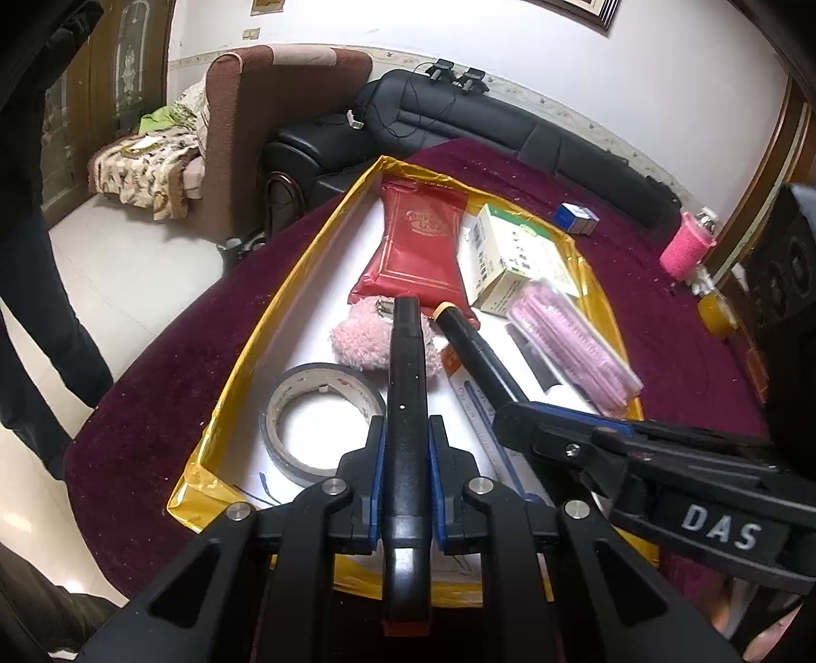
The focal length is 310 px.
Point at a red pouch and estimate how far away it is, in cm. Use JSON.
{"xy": [413, 245], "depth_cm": 21.3}
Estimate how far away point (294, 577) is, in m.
0.05
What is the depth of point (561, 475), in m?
0.10
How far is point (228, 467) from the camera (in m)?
0.12
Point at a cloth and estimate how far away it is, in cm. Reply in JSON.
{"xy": [663, 327], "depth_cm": 34.1}
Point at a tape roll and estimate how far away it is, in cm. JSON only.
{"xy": [316, 418], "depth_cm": 14.7}
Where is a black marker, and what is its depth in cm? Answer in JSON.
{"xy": [406, 388], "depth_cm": 11.8}
